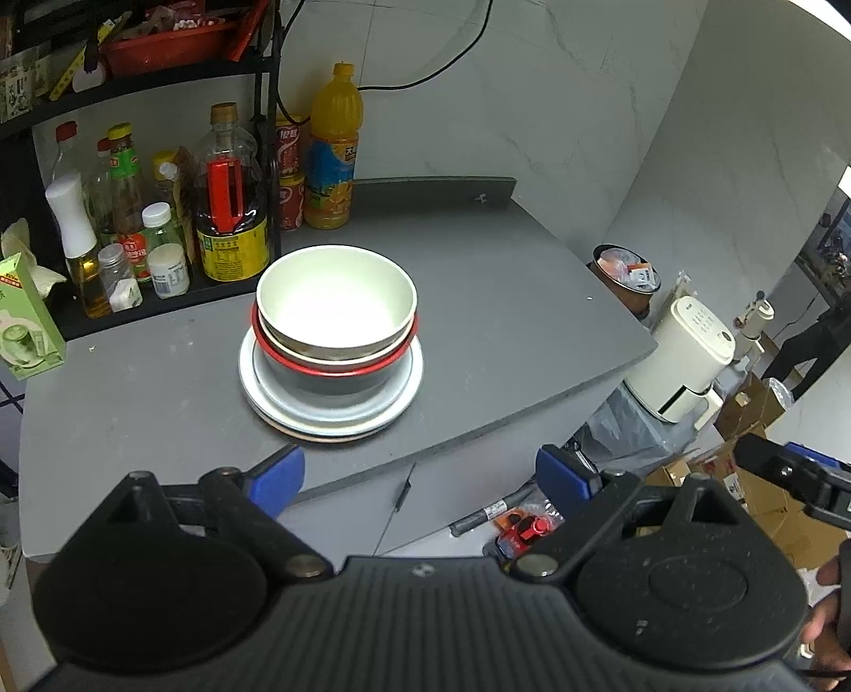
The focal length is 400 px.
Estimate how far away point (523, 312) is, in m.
0.60
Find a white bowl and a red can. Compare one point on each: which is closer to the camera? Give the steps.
White bowl: at (326, 301), depth ≈ 37.8 cm
Red can: at (291, 188), depth ≈ 55.9 cm
Compare the depths: 37.8 < 55.9
Answer: white bowl
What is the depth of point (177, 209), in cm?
40.5
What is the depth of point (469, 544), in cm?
106.1
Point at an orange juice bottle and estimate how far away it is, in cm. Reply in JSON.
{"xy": [338, 104], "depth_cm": 48.0}
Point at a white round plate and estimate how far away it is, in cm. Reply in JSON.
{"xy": [261, 402], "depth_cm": 36.4}
